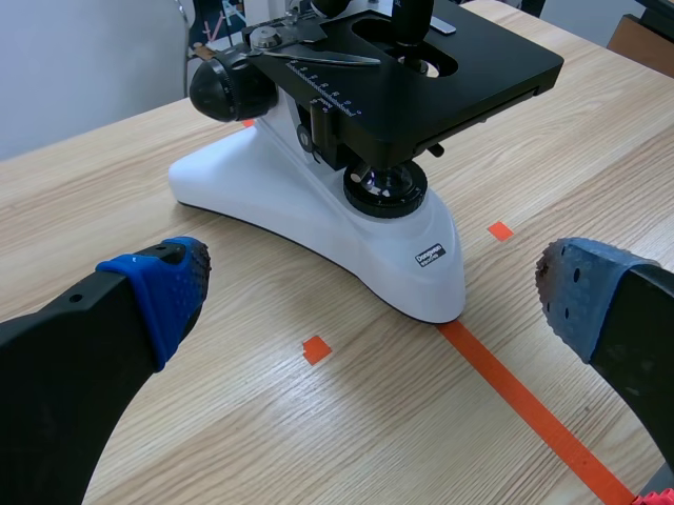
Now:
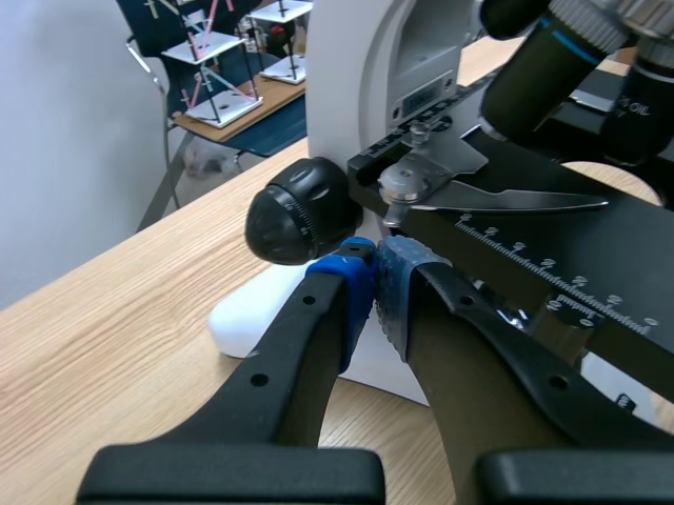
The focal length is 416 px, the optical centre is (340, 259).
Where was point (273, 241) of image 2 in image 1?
[204, 95]
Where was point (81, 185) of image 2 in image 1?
[102, 100]
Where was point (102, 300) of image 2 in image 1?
[96, 158]
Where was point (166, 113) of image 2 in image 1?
[188, 43]
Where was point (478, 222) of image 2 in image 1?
[299, 64]
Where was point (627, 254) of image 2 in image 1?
[370, 85]
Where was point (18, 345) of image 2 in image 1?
[28, 179]
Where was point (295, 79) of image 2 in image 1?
hidden
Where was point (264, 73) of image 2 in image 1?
hidden
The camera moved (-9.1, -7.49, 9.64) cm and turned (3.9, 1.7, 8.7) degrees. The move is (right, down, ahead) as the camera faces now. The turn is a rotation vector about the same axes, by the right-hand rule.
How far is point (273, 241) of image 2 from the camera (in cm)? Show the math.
Same point in image 1: (204, 95)
Lens distortion: small
Without the rotation = (204, 95) rotated by (-3.9, -1.7, -8.7) degrees = (173, 148)
Shift in x = 173 - 273 = -100 px
Pixels from centre = 173 - 340 = -167 px
Depth = (focal length * move right - pixels from centre * move ahead) / shift = (416 * (-9.1) - (-167) * 9.64) / (-100) = (-3785.6 - (-1609.88)) / (-100) = -2175.72 / (-100) = 21.8 cm
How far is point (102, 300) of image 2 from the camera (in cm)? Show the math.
Same point in image 1: (96, 158)
Lens distortion: small
Without the rotation = (96, 158) rotated by (-3.9, -1.7, -8.7) degrees = (71, 225)
Shift in y = 225 - 300 = -75 px
Pixels from centre = 225 - 259 = -34 px
Depth = (focal length * move down - pixels from centre * move ahead) / shift = (416 * (-7.49) - (-34) * 9.64) / (-75) = (-3115.84 - (-327.76)) / (-75) = -2788.08 / (-75) = 37.2 cm
